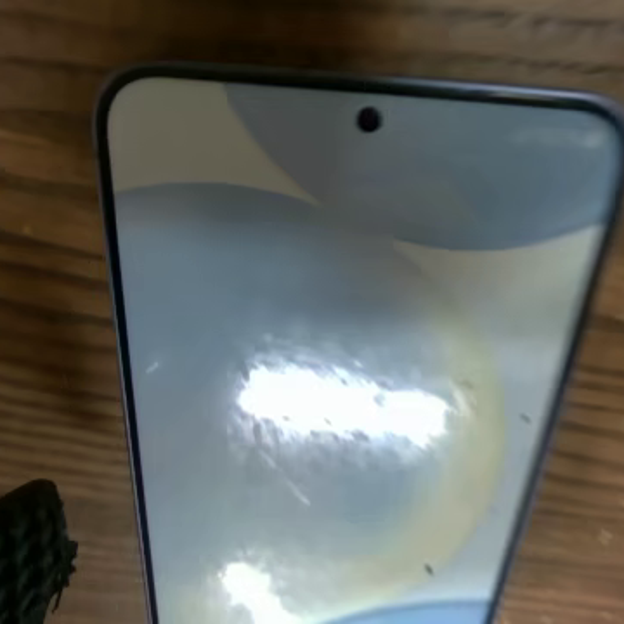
[INFO] finger-to-phone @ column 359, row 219 gap (centimeters): 5
